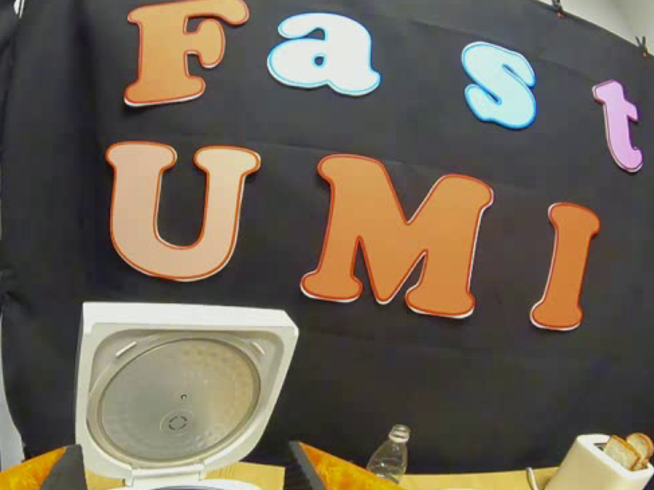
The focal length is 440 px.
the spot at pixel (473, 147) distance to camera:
82.5 centimetres
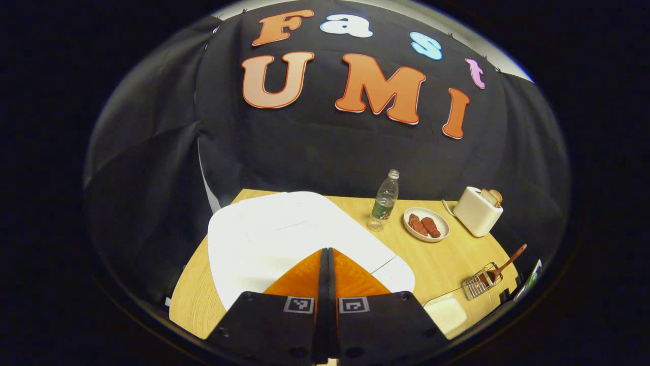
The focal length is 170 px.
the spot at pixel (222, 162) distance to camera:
72.0 centimetres
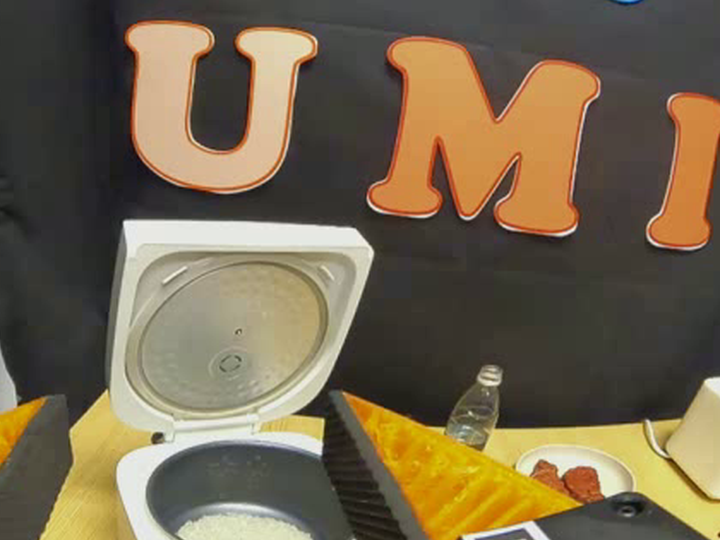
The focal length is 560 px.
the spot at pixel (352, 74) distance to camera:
79.0 centimetres
